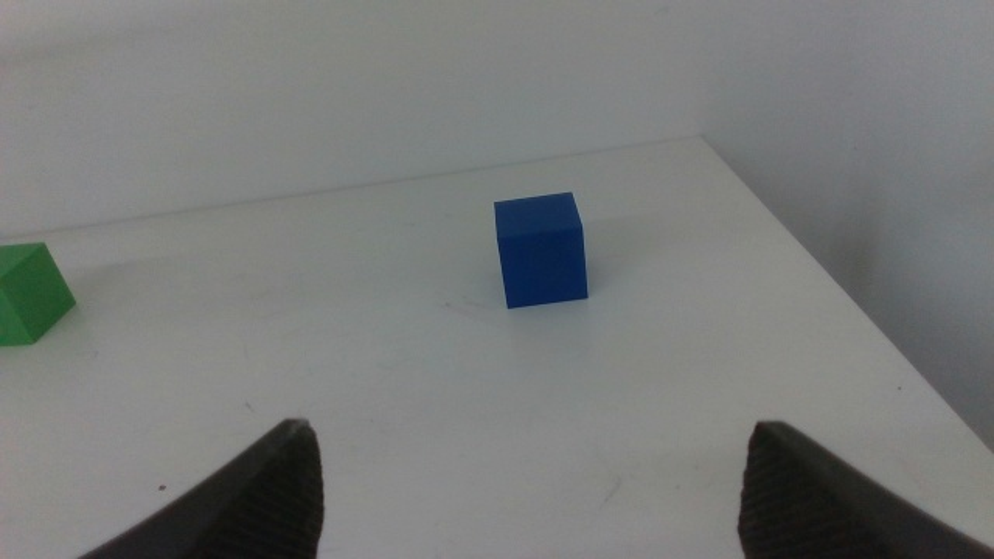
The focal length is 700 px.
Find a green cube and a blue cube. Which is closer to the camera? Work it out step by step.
Green cube: pixel (31, 292), depth: about 46.9 cm
Blue cube: pixel (541, 247), depth: about 41.2 cm
Depths: 41.2 < 46.9
Closer: blue cube
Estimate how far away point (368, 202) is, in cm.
60.6
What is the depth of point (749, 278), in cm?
43.4
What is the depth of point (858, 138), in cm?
61.8
